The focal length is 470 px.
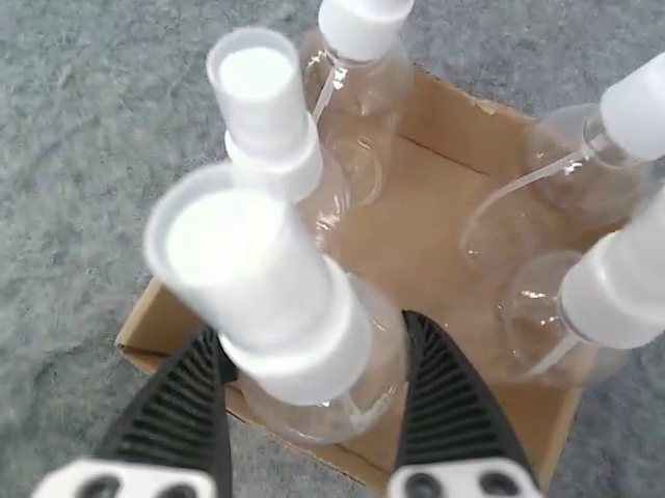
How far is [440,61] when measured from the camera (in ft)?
0.873

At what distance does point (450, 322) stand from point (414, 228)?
0.048m

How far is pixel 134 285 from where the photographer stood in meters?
0.220

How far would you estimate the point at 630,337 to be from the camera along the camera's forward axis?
10.7cm

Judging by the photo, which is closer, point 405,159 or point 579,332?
point 579,332

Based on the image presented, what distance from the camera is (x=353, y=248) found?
227mm

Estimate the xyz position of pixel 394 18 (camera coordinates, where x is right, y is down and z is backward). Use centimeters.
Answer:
(1.4, -6.1, -12.4)

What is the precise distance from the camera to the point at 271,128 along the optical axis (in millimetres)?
101

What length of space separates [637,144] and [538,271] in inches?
1.60

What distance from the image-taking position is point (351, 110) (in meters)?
0.164

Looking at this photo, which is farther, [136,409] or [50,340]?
[50,340]

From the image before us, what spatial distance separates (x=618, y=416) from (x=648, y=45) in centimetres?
21.3

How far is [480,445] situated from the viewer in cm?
8.6

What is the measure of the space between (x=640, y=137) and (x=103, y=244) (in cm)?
22.1

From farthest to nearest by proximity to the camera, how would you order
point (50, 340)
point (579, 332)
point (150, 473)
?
point (50, 340) > point (579, 332) > point (150, 473)

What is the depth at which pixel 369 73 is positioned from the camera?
147 millimetres

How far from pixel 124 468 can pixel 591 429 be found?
0.198 metres

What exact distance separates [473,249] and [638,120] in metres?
0.115

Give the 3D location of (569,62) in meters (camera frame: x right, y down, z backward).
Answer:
(0.130, -0.107, -0.268)

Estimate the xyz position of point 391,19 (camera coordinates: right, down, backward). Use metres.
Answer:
(0.013, -0.061, -0.124)

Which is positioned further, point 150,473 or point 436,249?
point 436,249

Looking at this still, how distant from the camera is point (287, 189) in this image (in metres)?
0.119

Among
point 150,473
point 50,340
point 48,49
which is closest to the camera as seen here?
point 150,473
